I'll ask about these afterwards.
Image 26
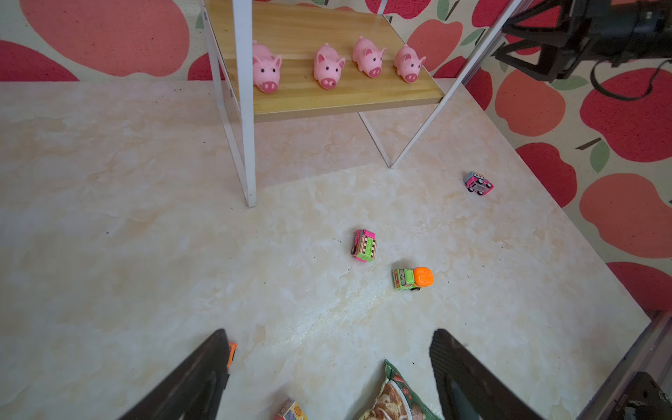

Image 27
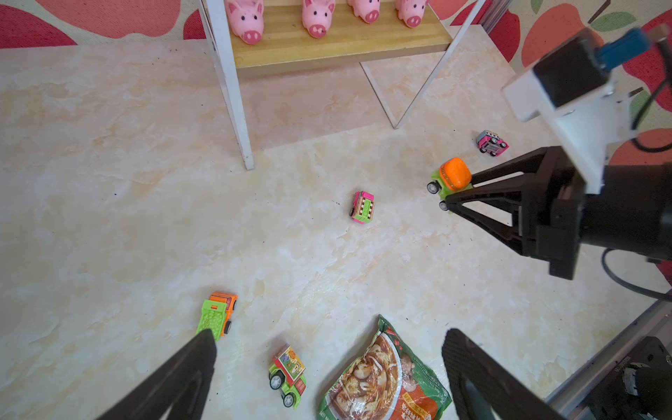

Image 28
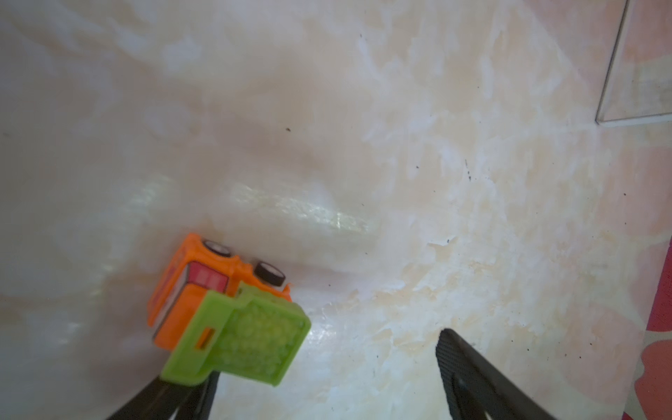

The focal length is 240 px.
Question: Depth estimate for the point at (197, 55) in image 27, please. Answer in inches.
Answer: 16.4 inches.

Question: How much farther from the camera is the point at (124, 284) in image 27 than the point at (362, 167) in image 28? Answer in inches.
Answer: 6.2 inches.

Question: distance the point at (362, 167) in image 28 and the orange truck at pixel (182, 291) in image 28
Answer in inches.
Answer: 3.5 inches.

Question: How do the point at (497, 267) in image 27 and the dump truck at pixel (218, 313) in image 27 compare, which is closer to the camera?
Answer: The dump truck at pixel (218, 313) in image 27.

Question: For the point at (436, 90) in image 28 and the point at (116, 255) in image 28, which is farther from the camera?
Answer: The point at (436, 90) in image 28.

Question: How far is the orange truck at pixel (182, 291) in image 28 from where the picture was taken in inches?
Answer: 2.6 inches.

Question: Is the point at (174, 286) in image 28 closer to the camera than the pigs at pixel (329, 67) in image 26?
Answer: Yes.

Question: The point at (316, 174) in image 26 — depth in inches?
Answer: 16.6 inches.

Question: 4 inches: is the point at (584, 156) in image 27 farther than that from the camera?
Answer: Yes.

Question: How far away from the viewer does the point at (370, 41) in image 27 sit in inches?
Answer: 10.8 inches.

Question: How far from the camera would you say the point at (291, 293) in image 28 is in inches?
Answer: 4.3 inches.

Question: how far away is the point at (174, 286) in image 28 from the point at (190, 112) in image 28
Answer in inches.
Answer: 2.2 inches.

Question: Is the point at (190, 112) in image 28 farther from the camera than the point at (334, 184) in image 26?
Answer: No.

